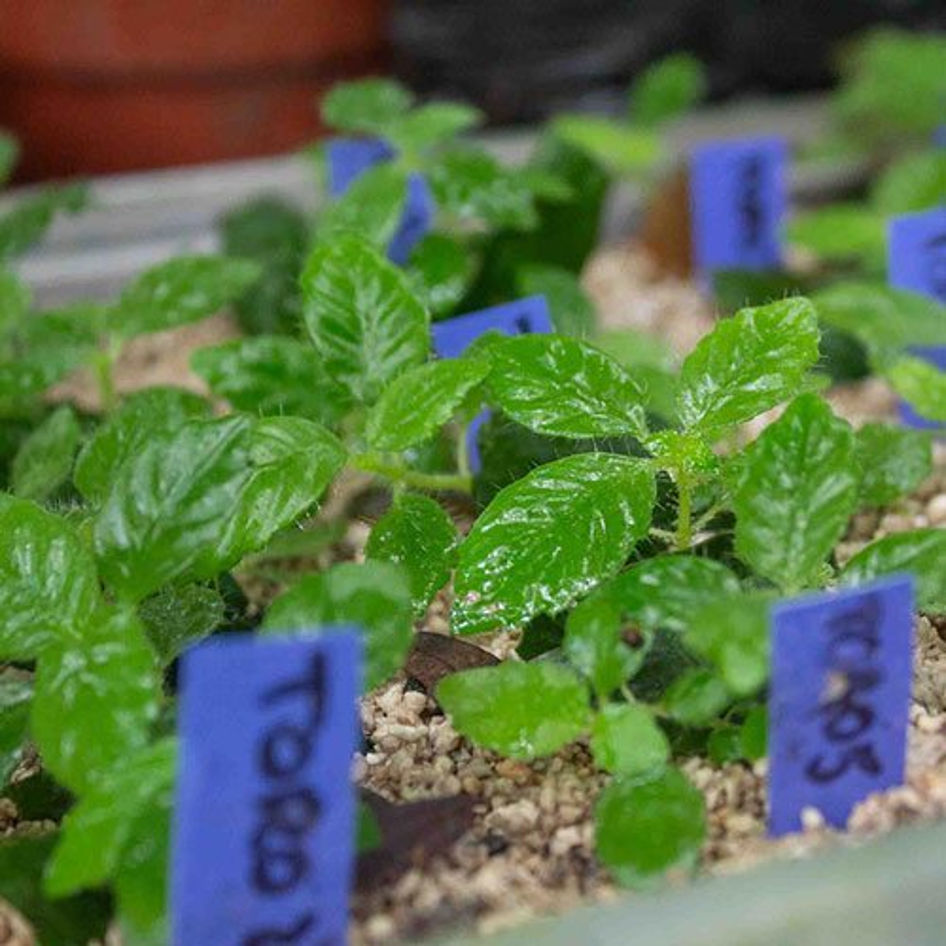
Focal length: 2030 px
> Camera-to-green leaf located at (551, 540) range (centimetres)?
26.4 cm
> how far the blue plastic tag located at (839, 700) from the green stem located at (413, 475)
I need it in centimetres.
7.8 cm
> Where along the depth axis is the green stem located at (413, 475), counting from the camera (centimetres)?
29.9 cm
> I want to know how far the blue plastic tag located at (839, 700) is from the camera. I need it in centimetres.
24.9 cm
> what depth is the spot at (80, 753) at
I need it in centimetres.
23.5 cm
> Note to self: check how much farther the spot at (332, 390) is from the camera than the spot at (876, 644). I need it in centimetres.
5.5 cm
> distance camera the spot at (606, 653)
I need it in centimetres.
25.2 cm
